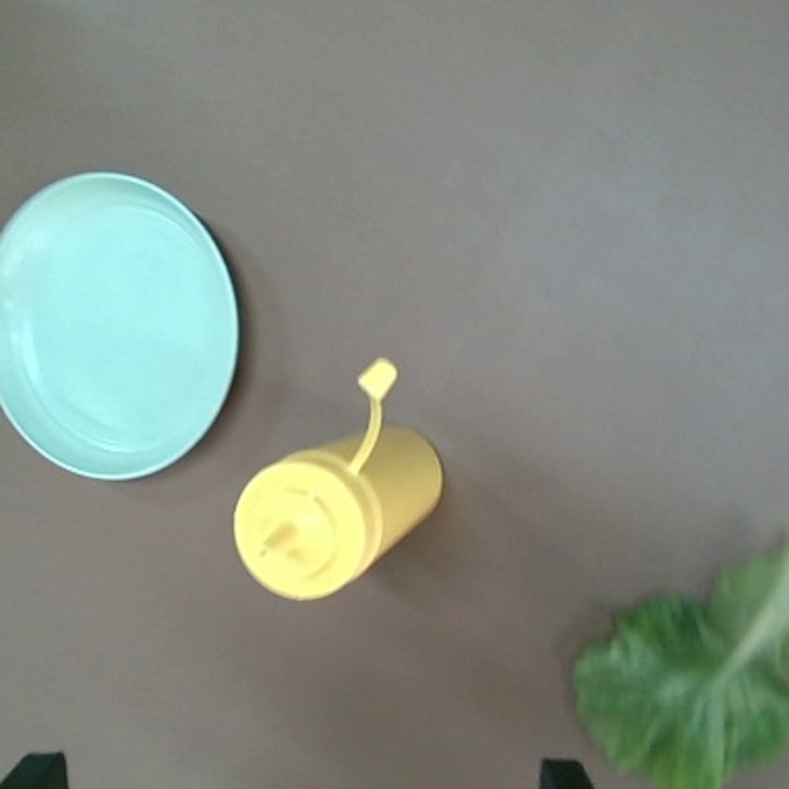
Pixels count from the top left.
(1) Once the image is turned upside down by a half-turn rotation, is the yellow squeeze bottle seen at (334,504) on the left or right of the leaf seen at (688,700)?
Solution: right
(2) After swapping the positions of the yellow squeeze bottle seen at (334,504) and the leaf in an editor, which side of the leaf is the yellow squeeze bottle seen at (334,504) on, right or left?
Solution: right
